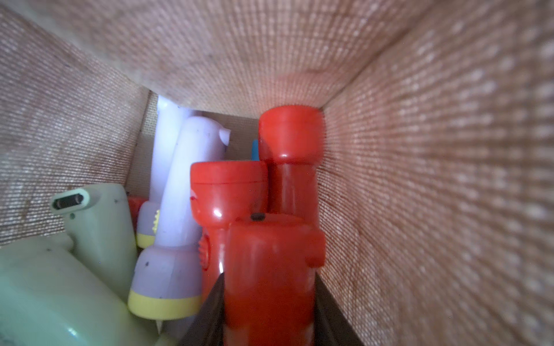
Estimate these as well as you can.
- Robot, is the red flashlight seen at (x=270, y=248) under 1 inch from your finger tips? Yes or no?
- no
